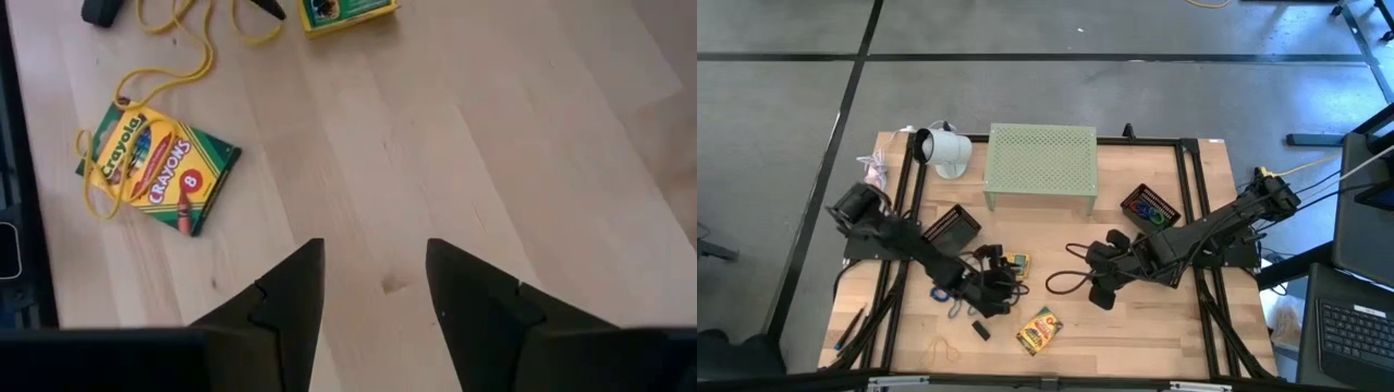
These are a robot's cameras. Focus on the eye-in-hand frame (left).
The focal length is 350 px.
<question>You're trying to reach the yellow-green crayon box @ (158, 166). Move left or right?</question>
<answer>Left</answer>
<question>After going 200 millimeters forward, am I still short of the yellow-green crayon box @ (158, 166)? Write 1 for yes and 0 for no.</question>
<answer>0</answer>
